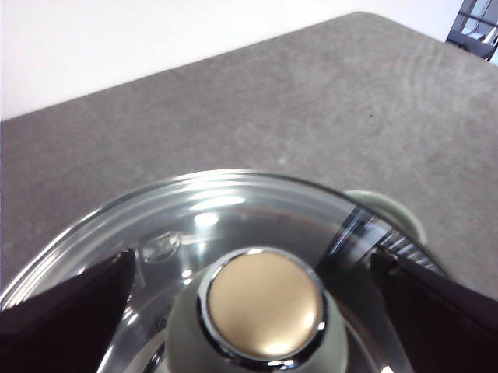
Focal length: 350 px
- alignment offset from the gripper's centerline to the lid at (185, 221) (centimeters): left by 4 and down by 3
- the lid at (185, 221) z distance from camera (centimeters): 23
